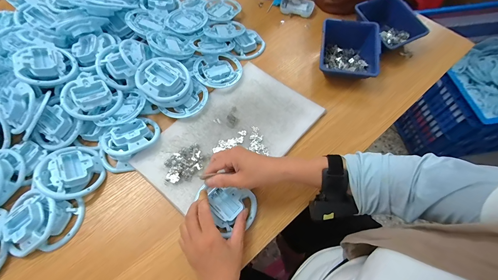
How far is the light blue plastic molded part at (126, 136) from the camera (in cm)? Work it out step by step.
Edges: (104, 151), (156, 123)
Real span ~ 11.3 cm
Span in the image = sqrt((156 - 104)**2 + (151 - 123)**2) = 59 px
Focal length ~ 240 px
Distance from the camera = focal length * real span / span in the image = 240 * 11.3 / 59 = 46.0 cm
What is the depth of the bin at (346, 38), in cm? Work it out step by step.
Edges: (321, 48), (381, 48)
Real span ~ 13.4 cm
Span in the image = 381 - 321 = 60 px
Distance from the camera = focal length * real span / span in the image = 240 * 13.4 / 60 = 53.6 cm
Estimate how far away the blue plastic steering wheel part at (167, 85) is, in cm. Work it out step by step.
Edges: (135, 82), (192, 82)
Real span ~ 11.8 cm
Span in the image = 192 - 135 = 57 px
Distance from the camera = focal length * real span / span in the image = 240 * 11.8 / 57 = 49.7 cm
